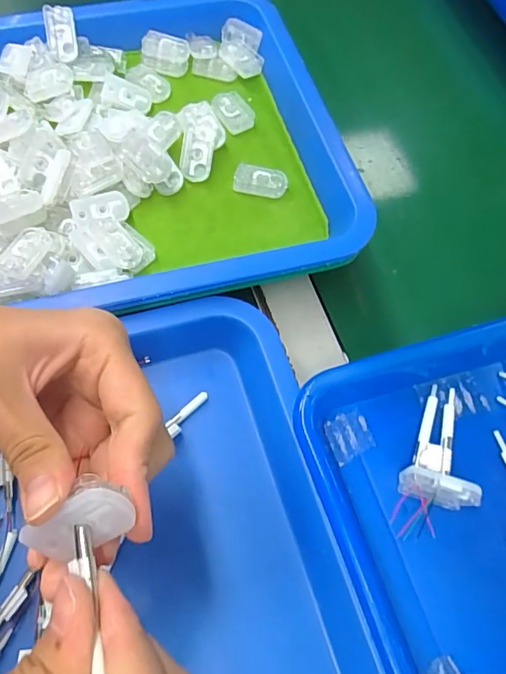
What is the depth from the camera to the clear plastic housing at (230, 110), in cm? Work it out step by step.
Opposite edges: (219, 92), (248, 130)
Physical size parallel to the image plane ≈ 3.6 cm
Apparent size = √((248 - 219)² + (130 - 92)²) = 48 px
Focal length ≈ 460 px
Distance = focal length · physical size / apparent size = 460 · 3.6 / 48 = 34.5 cm
